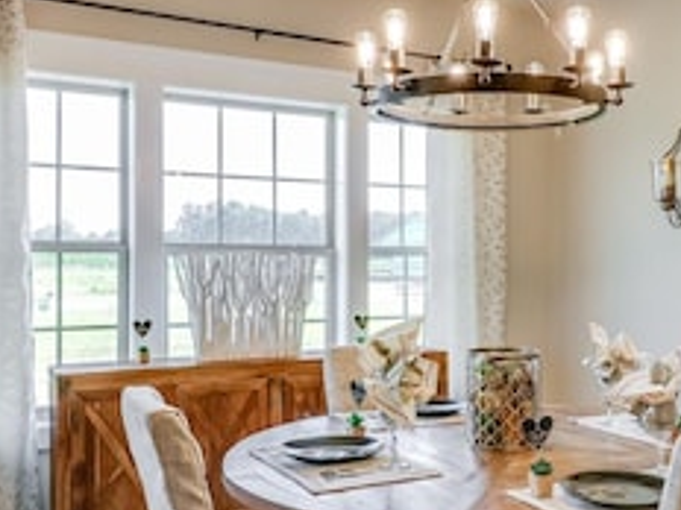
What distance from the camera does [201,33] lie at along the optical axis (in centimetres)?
418

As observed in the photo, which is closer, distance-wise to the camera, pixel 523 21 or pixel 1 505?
pixel 1 505

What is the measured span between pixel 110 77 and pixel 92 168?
0.42 metres

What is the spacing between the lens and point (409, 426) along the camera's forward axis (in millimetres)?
2600

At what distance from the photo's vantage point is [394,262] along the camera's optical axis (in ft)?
15.5

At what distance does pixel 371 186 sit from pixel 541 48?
1.29 m

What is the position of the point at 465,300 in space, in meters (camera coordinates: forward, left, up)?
(4.64, -0.69, -0.24)

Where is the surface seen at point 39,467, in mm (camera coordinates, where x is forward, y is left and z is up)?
(3916, 1214, -886)

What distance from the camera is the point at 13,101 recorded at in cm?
379

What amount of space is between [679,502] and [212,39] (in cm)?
328

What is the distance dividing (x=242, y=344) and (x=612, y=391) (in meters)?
1.96

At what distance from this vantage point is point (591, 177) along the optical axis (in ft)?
15.1

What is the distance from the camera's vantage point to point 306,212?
4556 mm

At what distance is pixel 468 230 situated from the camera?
465 cm

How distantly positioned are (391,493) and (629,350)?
86cm

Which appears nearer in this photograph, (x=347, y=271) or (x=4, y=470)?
(x=4, y=470)

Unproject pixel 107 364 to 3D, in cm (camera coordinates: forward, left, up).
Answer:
(390, 94, -46)

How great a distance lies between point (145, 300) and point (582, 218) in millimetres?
2298

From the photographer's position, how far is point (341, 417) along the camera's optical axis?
9.44 ft

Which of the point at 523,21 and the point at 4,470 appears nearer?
the point at 4,470

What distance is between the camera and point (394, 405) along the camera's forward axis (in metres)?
2.48
